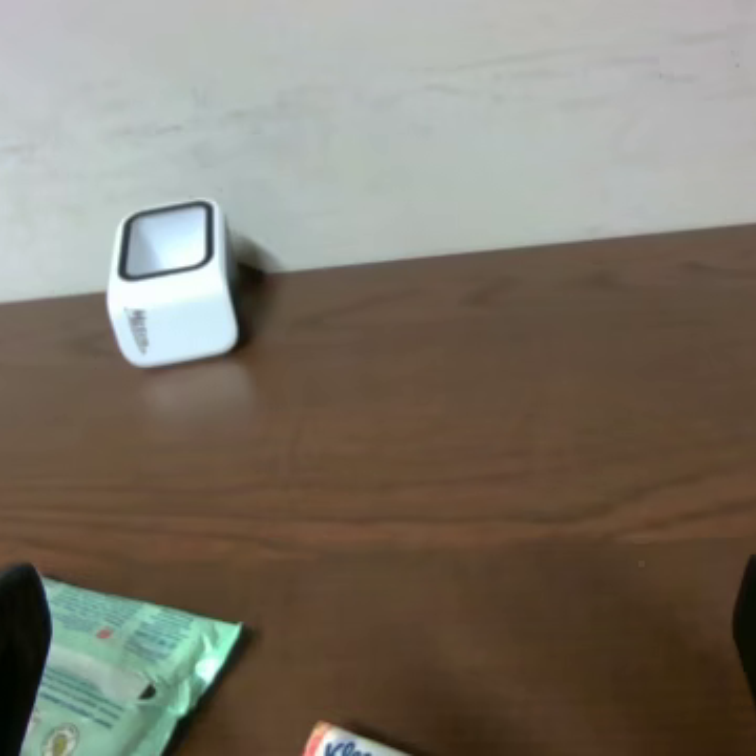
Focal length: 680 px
<question>Pushing it away from the image centre, which direction does the white box-shaped barcode scanner go: right or left?</question>
<answer>left</answer>
<question>Which way should the camera pan to bring the white box-shaped barcode scanner to the centre of the view, right or left?</question>
<answer>left</answer>
